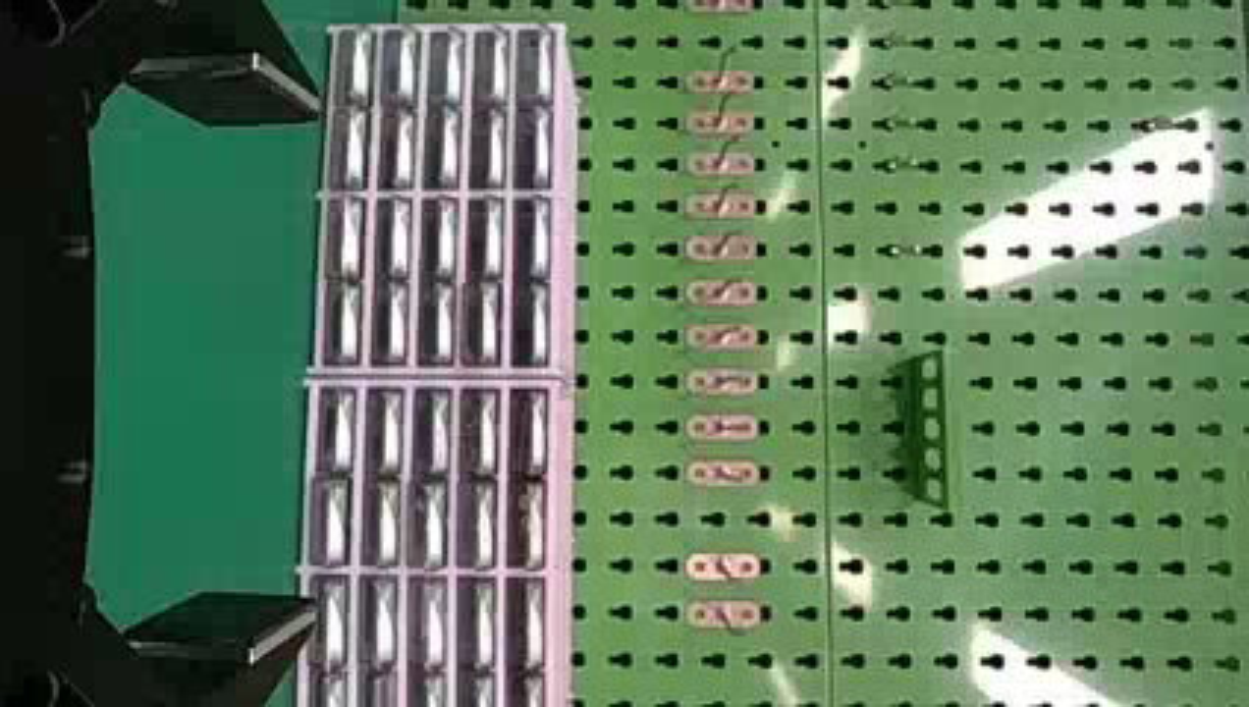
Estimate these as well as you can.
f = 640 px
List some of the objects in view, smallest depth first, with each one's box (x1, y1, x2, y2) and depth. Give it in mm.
silver metal part: [471, 580, 498, 669]; 529 mm
silver metal part: [412, 577, 448, 672]; 529 mm
silver metal part: [315, 577, 351, 672]; 531 mm
silver metal part: [362, 577, 398, 672]; 533 mm
silver metal part: [521, 580, 545, 672]; 535 mm
silver metal part: [368, 480, 401, 566]; 536 mm
silver metal part: [471, 483, 498, 569]; 537 mm
silver metal part: [315, 480, 351, 569]; 538 mm
silver metal part: [412, 483, 448, 569]; 538 mm
silver metal part: [518, 483, 545, 571]; 543 mm
silver metal part: [321, 389, 356, 474]; 553 mm
silver metal part: [530, 197, 551, 280]; 558 mm
silver metal part: [327, 283, 362, 362]; 558 mm
silver metal part: [377, 283, 409, 365]; 560 mm
silver metal part: [327, 197, 365, 283]; 564 mm
silver metal part: [533, 106, 554, 189]; 567 mm
silver metal part: [380, 197, 415, 280]; 567 mm
silver metal part: [433, 200, 460, 280]; 568 mm
silver metal part: [383, 29, 421, 106]; 577 mm

